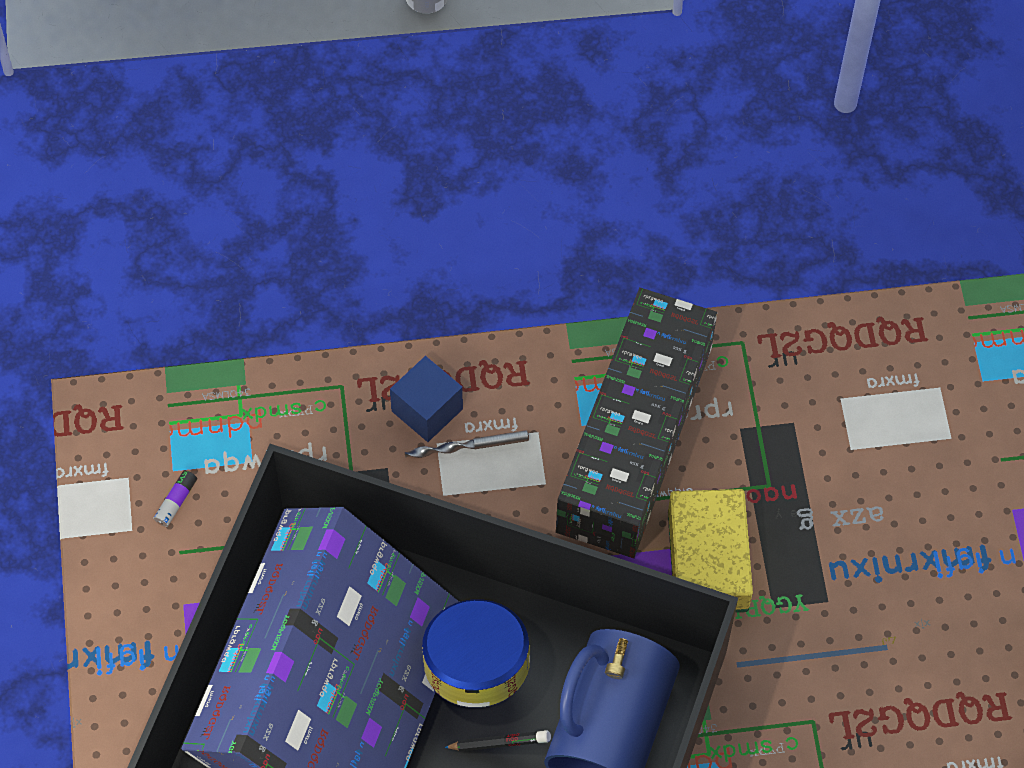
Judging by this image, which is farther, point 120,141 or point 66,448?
point 120,141

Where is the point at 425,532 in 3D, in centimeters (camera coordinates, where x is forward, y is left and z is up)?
(224.7, 7.2, -12.3)

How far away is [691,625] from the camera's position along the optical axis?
2222mm

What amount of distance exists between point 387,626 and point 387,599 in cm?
2.1

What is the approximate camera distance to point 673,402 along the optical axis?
2.286m

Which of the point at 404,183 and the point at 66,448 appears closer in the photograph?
the point at 66,448

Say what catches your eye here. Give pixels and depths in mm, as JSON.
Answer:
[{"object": "can", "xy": [476, 653], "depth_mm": 2148}, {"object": "sponge", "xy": [711, 541], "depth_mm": 2262}]

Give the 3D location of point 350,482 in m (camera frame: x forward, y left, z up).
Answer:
(2.209, 0.131, -0.080)

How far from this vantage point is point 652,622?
2.245 metres

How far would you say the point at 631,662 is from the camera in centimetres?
217.1

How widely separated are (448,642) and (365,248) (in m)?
1.109

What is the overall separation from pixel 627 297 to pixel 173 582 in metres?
1.015

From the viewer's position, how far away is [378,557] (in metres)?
2.155

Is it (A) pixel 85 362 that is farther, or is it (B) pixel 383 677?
(A) pixel 85 362

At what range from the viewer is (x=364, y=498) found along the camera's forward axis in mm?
2228

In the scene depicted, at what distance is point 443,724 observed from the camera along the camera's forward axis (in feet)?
7.307

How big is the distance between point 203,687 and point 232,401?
0.269m

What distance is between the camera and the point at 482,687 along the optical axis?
213.3 cm
